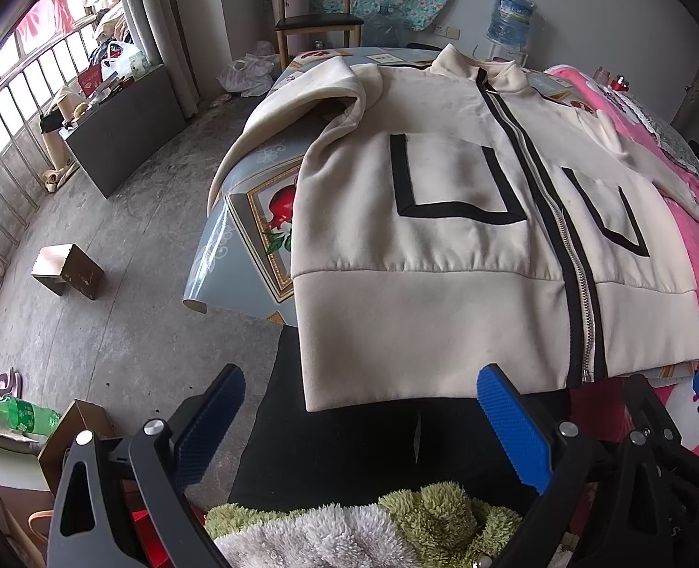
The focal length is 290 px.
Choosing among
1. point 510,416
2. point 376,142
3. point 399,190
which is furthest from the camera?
point 376,142

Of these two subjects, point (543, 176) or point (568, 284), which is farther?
point (543, 176)

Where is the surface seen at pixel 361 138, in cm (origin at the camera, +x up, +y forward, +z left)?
(15.1, 27.1, -1.2)

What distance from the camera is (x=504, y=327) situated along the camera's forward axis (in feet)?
0.583

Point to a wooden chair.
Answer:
(311,21)

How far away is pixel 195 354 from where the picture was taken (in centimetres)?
65.3

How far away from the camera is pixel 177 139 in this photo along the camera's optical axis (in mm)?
1104

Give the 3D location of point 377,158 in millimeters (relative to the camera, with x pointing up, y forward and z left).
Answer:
(118, 252, -26)

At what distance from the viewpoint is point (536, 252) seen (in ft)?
0.647

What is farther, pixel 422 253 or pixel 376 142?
pixel 376 142

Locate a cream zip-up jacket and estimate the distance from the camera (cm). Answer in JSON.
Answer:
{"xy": [451, 264], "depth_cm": 19.5}

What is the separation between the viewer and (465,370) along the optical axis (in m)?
0.176

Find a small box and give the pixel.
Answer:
(68, 274)

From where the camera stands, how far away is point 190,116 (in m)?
1.190

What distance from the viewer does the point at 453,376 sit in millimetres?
178

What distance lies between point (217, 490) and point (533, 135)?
0.913 metres

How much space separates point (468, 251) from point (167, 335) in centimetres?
77.8

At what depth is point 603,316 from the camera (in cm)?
17.1

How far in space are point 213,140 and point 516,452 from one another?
139.1 centimetres

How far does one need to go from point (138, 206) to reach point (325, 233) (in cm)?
112.0

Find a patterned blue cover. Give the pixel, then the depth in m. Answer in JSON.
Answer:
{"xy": [246, 218], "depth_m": 0.232}
